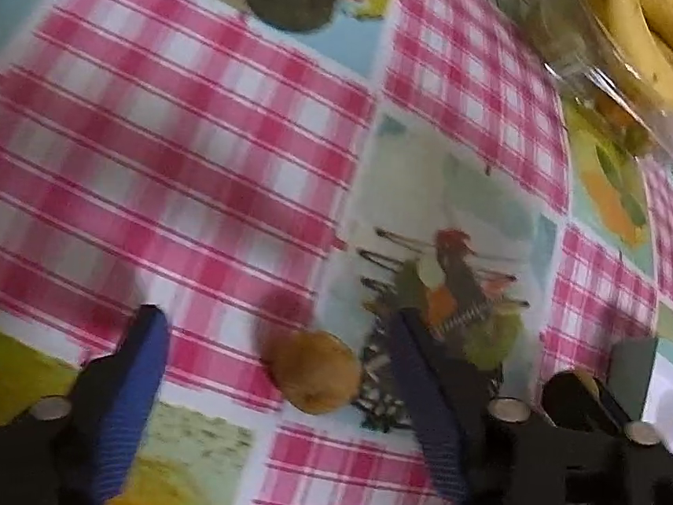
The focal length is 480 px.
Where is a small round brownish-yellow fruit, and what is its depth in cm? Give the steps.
Pixel: (316, 374)
Endpoints: (280, 391), (351, 351)
Size in pixels = sqrt((351 - 280)^2 + (391 - 351)^2) = 81 px
True size: about 2.4 cm
Depth = focal length * true size / size in pixels = 480 * 2.4 / 81 = 14.2 cm
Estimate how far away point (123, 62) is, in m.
0.151
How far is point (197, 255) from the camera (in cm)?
14.4
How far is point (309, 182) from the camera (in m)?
0.166
